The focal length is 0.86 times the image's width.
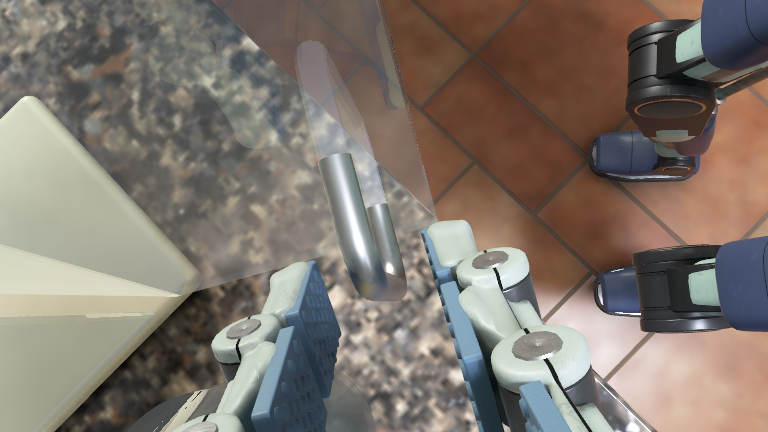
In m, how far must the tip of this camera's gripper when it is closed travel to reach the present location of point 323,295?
0.023

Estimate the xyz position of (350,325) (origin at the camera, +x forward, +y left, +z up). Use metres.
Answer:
(0.350, 0.018, -0.058)

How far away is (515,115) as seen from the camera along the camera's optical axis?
4.184 feet

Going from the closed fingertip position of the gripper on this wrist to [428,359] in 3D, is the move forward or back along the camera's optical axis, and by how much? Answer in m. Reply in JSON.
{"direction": "forward", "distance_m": 0.175}

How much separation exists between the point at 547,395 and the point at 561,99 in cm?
123.8

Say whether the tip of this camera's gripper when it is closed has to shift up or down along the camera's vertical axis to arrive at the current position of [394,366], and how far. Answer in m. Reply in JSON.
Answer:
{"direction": "down", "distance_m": 0.053}

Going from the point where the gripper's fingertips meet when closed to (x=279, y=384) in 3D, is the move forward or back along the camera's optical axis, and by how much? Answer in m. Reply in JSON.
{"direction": "back", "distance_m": 0.043}

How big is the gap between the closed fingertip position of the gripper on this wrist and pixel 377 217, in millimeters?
66

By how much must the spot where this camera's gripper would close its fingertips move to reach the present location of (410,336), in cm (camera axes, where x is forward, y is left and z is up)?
(17.7, -1.5, -3.8)

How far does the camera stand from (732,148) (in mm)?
1223

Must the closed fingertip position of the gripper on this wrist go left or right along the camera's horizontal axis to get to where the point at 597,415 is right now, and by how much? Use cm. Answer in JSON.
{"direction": "right", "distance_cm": 3.3}

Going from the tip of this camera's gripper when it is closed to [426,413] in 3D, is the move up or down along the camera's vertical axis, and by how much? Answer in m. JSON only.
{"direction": "down", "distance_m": 0.076}

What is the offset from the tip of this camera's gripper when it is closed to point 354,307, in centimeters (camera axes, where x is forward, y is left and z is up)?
(18.2, 1.5, -2.3)

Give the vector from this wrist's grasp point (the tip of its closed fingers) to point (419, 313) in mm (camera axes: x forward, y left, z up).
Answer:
(178, -19, -26)

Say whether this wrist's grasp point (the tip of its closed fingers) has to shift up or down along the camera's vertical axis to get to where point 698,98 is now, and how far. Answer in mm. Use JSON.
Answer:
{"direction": "up", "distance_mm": 156}

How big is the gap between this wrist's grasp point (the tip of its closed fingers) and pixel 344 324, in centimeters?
18.6

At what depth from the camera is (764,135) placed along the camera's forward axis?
4.002 ft

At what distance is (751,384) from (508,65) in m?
0.723

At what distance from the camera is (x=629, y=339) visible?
1.201 meters

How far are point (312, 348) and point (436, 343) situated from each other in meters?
0.195
